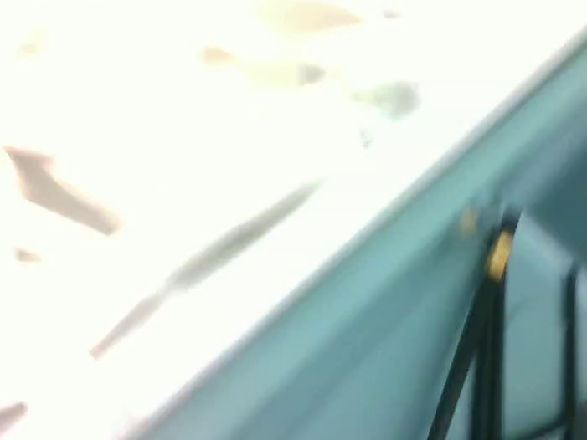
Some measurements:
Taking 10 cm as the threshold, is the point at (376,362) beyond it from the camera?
yes
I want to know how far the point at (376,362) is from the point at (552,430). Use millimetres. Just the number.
82
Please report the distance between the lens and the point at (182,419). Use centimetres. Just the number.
16.0
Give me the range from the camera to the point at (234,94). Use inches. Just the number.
10.5
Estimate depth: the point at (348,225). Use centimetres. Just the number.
19.0
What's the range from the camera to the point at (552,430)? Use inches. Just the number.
11.9
